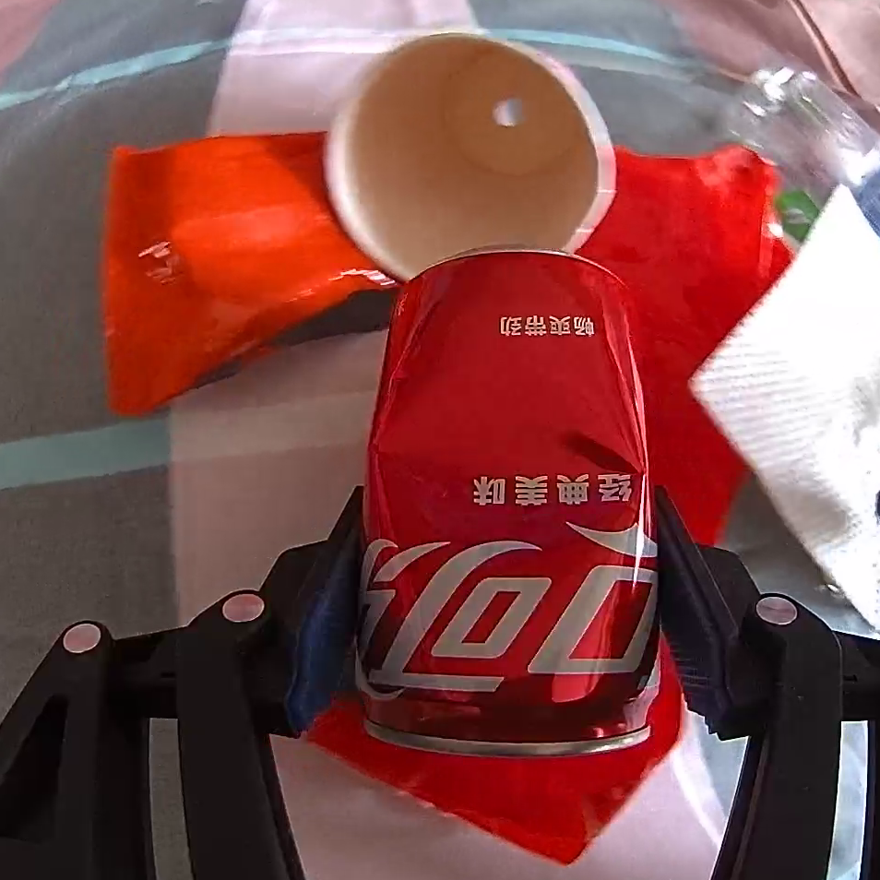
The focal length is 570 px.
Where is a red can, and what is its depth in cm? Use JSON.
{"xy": [509, 633], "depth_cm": 8.1}
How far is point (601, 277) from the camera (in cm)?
10.9
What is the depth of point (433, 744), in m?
0.07
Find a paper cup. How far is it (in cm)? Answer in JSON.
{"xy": [468, 142], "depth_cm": 13.9}
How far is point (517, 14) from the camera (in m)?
0.29
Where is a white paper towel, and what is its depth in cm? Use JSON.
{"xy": [832, 387], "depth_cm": 14.3}
